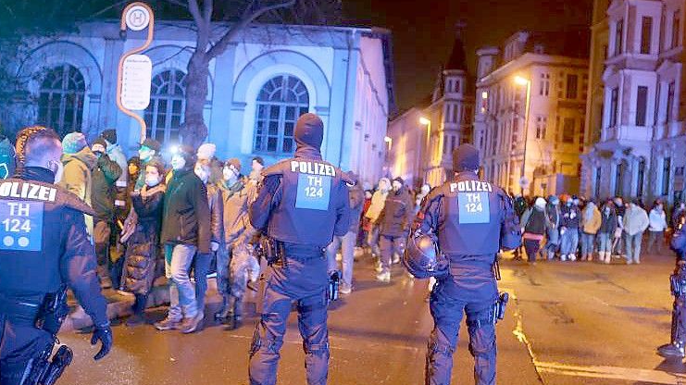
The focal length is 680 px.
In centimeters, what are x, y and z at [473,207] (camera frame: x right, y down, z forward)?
(102, 12, 537)

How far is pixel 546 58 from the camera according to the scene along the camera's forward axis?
4879cm

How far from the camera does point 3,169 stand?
814cm

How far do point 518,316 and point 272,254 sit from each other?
19.2 feet

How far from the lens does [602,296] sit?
1253 centimetres

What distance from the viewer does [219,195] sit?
7.72 metres

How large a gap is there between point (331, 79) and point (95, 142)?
1693cm

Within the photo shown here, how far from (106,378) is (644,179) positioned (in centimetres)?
3223

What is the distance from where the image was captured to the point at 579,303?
38.0 ft

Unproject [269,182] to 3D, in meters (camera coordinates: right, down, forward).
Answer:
(-0.55, -0.07, 5.13)

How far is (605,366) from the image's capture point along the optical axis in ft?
23.8

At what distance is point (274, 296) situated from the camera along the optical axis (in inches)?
197

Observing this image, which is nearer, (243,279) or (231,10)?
(243,279)

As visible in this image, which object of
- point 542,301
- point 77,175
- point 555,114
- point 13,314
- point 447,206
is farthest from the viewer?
point 555,114

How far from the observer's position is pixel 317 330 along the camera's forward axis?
5.10 metres

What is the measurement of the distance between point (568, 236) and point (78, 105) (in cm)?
1819

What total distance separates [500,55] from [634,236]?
146 feet

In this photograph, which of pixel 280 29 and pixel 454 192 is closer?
pixel 454 192

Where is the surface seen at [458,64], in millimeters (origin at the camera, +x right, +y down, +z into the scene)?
(13065, -14479, 77237)

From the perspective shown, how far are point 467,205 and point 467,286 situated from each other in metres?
0.63

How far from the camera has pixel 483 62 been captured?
209 ft

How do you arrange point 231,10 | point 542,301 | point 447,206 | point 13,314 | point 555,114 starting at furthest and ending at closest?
point 555,114, point 231,10, point 542,301, point 447,206, point 13,314

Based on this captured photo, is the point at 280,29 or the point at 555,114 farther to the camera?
the point at 555,114
